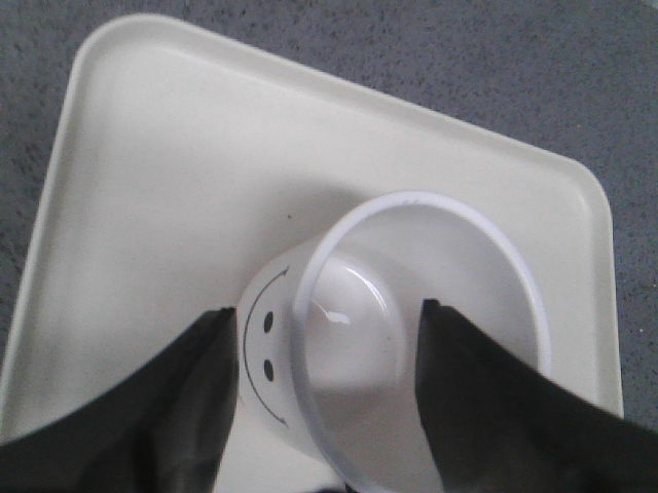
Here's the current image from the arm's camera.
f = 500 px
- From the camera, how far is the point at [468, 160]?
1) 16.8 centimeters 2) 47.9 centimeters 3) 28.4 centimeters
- 3) 28.4 centimeters
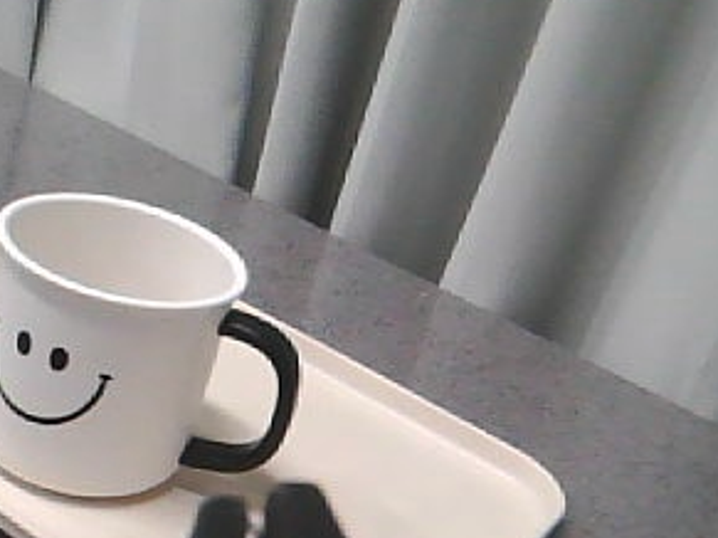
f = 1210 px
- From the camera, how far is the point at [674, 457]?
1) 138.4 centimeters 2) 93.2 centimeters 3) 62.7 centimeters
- 3) 62.7 centimeters
